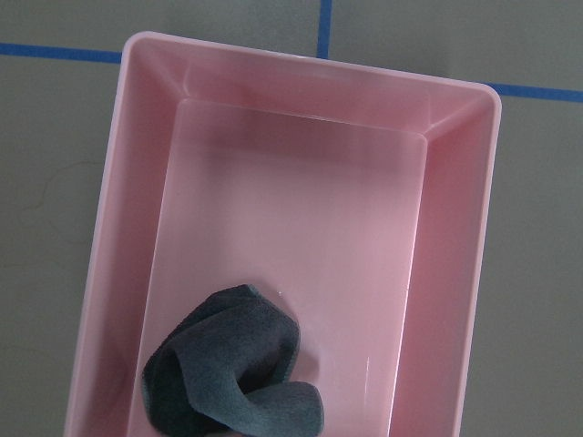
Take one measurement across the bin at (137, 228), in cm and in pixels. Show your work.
Real span ≈ 24.5 cm
Edges: (94, 232), (477, 290)
Span in the image = √((477 - 94)² + (290 - 232)²) = 387 px
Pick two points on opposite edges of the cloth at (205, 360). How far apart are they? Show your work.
Real span ≈ 12.1 cm
Edges: (148, 360), (295, 360)
Span in the image = 295 - 148 = 147 px
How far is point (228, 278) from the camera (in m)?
0.365
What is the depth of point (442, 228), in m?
0.325
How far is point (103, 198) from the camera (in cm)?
26.4
